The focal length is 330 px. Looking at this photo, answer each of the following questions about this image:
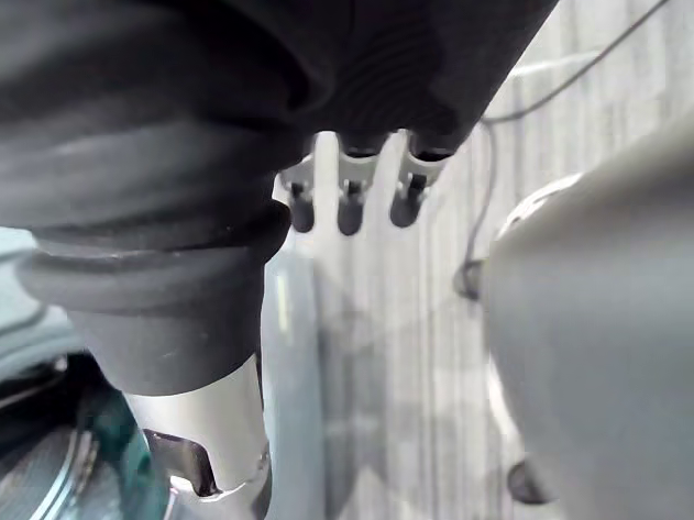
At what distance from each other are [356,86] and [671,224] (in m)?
0.13

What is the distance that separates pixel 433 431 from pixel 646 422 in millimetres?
564

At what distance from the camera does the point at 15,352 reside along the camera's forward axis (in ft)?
0.76

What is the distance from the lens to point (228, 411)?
0.07m

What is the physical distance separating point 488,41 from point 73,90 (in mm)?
69

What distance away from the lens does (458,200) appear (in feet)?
1.97

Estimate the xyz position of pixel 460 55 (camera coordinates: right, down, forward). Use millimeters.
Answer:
(22, -41, 68)

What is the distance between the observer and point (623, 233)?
100 mm

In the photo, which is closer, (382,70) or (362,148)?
(382,70)

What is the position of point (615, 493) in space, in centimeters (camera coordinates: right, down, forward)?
(9.9, 8.6, 12.0)

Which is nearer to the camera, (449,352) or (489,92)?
(489,92)

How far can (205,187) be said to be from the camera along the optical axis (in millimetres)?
47

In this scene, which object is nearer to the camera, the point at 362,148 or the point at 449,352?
the point at 362,148

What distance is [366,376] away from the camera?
0.66 m

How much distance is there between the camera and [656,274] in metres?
0.12

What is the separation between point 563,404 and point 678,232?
8.0 centimetres

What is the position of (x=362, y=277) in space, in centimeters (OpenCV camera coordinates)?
(3.0, 3.6, 66.8)

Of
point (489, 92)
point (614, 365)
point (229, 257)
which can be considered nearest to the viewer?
point (229, 257)

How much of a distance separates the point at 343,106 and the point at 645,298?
12.2 cm

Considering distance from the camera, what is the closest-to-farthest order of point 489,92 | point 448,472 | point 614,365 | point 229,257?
point 229,257, point 489,92, point 614,365, point 448,472

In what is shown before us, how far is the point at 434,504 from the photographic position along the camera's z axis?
1.969 ft

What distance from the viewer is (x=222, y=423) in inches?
2.57
